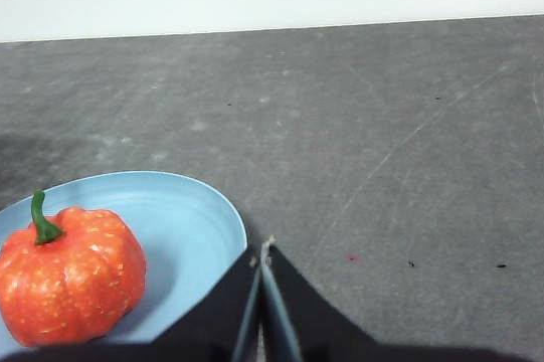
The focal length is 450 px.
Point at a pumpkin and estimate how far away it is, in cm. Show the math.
Position in the image: (67, 275)
Opposite edges: (53, 240), (95, 337)
Span in the image = sqrt((95 - 53)^2 + (337 - 240)^2) = 106 px
Actual span ≈ 5.7 cm
Distance from the camera = focal length * actual span / span in the image = 450 * 5.7 / 106 = 24.2 cm
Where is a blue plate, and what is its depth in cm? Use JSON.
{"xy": [193, 220], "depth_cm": 33.1}
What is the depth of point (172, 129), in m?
0.473
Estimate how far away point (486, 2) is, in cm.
67.3
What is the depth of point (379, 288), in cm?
27.4
